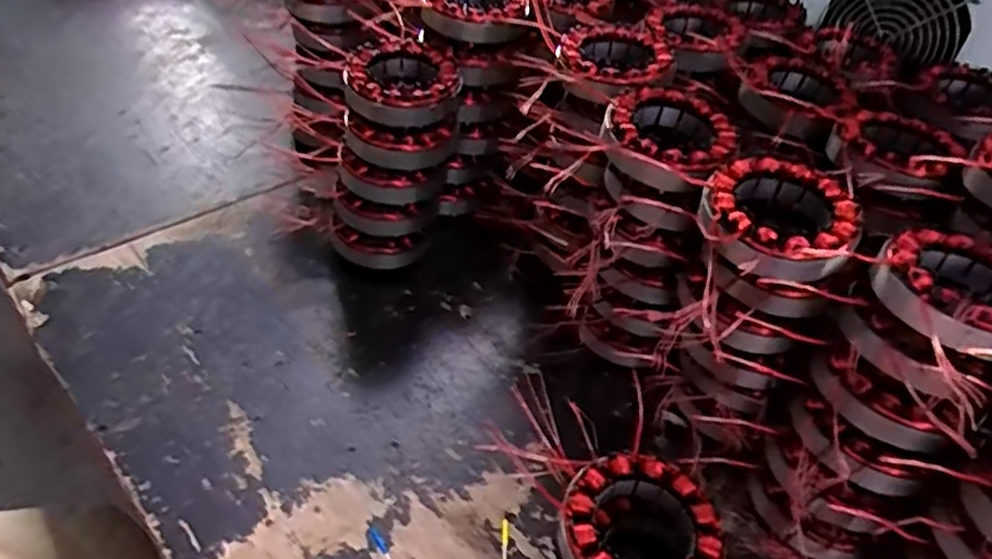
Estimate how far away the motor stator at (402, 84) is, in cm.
51.7
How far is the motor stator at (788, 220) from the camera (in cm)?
39.6
